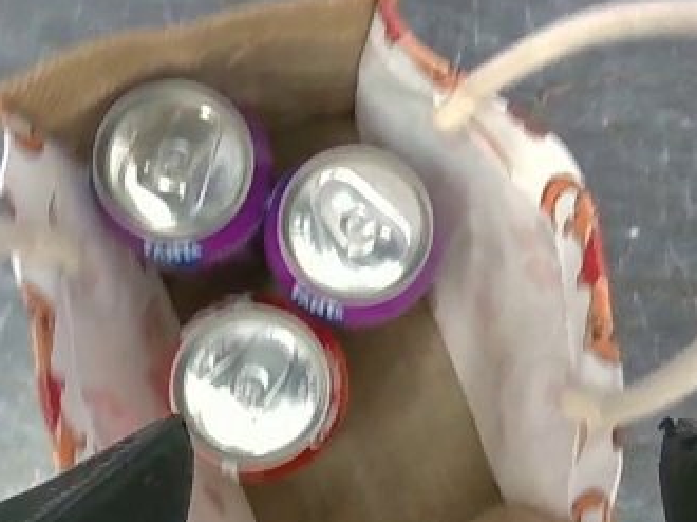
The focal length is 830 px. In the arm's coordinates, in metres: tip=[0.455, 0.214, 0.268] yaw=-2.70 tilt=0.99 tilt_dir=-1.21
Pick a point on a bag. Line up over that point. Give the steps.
Bag: at (463, 482)
Where the gripper would land: (362, 437)
Error right in the picture ~ 0.049 m
Error up in the picture ~ -0.022 m
Picture right, in the arm's axes = (cos(yaw), sin(yaw)) = (cos(-2.70), sin(-2.70)) = (-0.904, -0.427)
Picture up, in the arm's axes = (-sin(yaw), cos(yaw)) = (0.427, -0.904)
Move = error right * picture right + error up * picture up = 0.049 * (-0.904, -0.427) + (-0.022) * (0.427, -0.904) = (-0.054, -0.001) m
New position = tip + move = (0.455, 0.214) + (-0.054, -0.001) = (0.401, 0.213) m
Distance to move = sqrt((-0.054)**2 + (-0.001)**2) = 0.054 m
Lined up to begin with (within 0.02 m)? 0.054 >= 0.02, so no
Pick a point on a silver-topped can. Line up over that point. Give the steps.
Silver-topped can: at (182, 165)
Where the gripper would land: (362, 437)
Error right in the picture ~ -0.068 m
Error up in the picture ~ 0.093 m
Picture right, in the arm's axes = (cos(yaw), sin(yaw)) = (cos(-2.70), sin(-2.70)) = (-0.904, -0.427)
Picture up, in the arm's axes = (-sin(yaw), cos(yaw)) = (0.427, -0.904)
Move = error right * picture right + error up * picture up = -0.068 * (-0.904, -0.427) + 0.093 * (0.427, -0.904) = (0.101, -0.055) m
New position = tip + move = (0.455, 0.214) + (0.101, -0.055) = (0.556, 0.159) m
Distance to move = sqrt(0.101**2 + (-0.055)**2) = 0.115 m
Lined up to begin with (within 0.02 m)? 0.115 >= 0.02, so no
